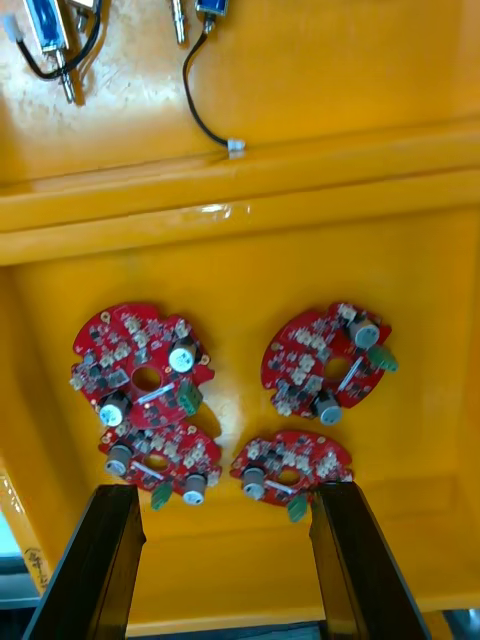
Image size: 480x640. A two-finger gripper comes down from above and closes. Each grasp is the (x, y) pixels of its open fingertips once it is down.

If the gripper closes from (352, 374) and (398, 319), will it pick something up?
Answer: Yes

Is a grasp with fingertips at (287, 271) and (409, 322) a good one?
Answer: No

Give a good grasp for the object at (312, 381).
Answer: [[250, 349], [357, 401]]

